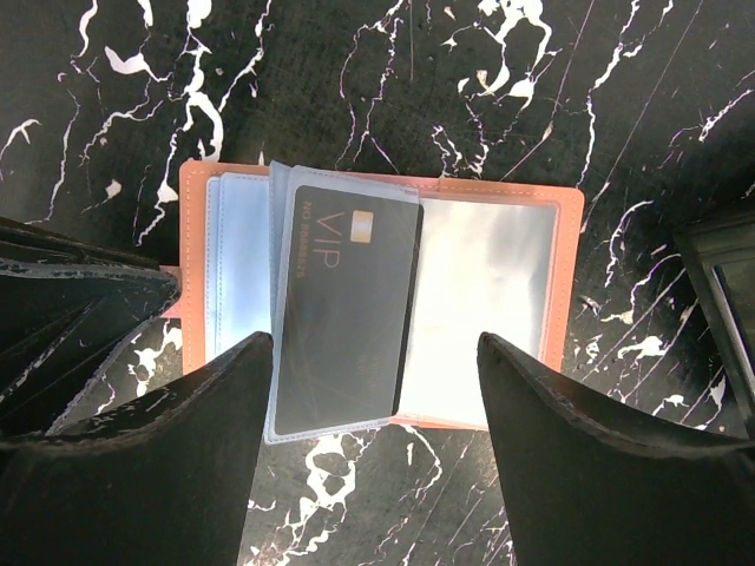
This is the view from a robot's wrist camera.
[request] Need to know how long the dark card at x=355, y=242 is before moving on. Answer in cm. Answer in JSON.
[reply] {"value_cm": 8.2}
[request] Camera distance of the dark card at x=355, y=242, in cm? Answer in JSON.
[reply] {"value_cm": 15.5}
